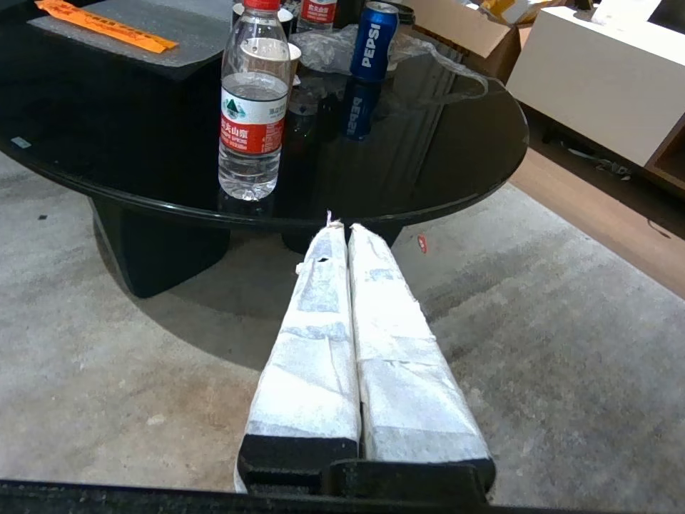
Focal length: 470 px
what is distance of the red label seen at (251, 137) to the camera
approx. 0.454 metres

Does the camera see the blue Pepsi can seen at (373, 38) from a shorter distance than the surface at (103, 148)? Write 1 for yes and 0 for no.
0

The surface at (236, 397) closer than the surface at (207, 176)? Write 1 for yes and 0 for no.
0

